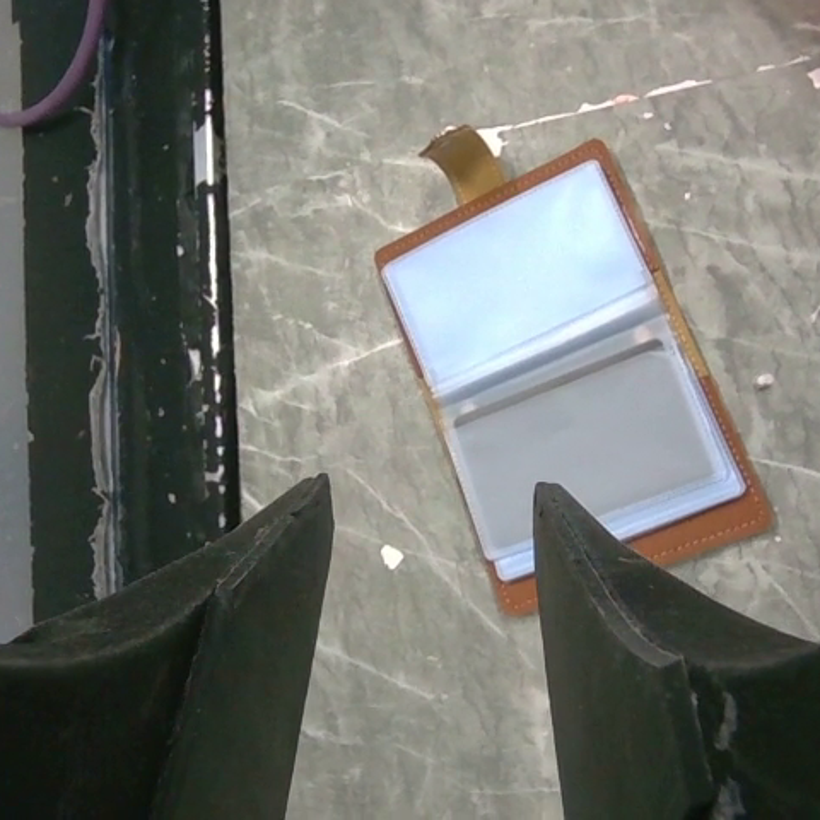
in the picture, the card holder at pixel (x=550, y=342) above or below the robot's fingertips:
above
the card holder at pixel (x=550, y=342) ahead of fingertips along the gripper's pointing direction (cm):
12.0
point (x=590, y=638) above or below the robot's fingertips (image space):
below
